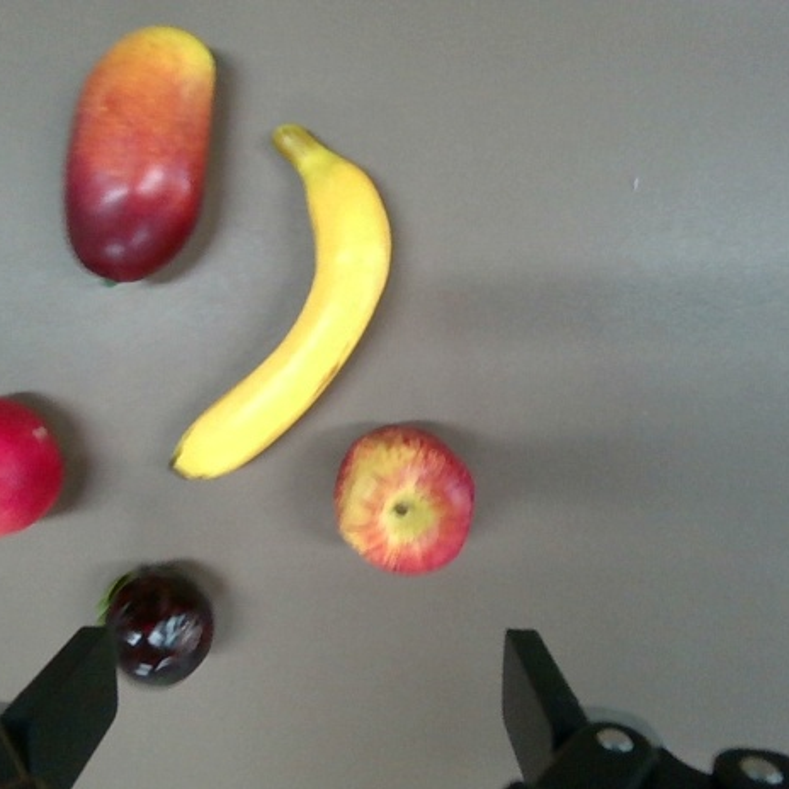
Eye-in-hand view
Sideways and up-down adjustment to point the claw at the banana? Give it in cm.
3.0 to the left; 5.6 up

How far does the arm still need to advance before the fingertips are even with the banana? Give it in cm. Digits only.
17.2

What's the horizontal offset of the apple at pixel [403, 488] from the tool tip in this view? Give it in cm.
3.5 to the right

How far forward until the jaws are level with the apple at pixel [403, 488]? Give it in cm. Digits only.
15.0

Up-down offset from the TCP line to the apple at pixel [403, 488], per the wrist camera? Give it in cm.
1.4 up

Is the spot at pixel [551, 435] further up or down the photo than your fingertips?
up

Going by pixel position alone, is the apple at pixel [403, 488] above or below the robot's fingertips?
above

